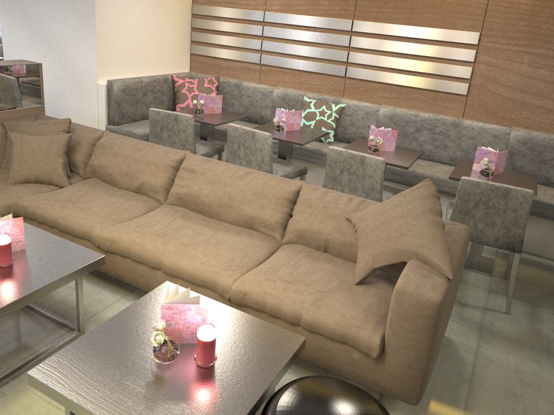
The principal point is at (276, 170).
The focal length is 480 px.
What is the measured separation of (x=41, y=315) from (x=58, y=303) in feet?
0.37

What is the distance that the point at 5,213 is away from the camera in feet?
8.79

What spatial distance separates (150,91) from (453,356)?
339 cm

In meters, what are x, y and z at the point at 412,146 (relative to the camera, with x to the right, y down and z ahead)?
(1.16, -0.20, 4.10)

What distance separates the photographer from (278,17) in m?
4.57

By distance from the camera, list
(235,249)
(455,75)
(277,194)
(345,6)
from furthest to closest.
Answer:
(345,6) → (455,75) → (277,194) → (235,249)

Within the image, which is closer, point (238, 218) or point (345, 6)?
point (238, 218)

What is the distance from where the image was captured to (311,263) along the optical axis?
2307mm

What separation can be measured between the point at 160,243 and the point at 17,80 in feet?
6.53

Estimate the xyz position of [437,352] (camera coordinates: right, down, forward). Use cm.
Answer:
(65, 73, 193)

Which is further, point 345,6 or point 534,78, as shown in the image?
point 345,6

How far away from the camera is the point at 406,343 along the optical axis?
5.89 feet

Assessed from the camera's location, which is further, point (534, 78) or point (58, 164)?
point (534, 78)

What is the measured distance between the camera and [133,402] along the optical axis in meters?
1.41

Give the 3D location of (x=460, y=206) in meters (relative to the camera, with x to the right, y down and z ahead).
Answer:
(1.05, 0.21, 2.74)

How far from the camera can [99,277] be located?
2752 mm

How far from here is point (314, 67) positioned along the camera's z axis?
4.52 metres

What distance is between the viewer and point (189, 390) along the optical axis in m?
1.47

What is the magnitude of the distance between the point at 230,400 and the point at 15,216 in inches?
75.8

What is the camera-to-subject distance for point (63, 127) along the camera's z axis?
124 inches

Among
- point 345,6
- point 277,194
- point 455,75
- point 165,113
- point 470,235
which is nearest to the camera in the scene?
point 277,194

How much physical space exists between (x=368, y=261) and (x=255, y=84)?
293 centimetres

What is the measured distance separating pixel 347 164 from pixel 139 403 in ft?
6.41
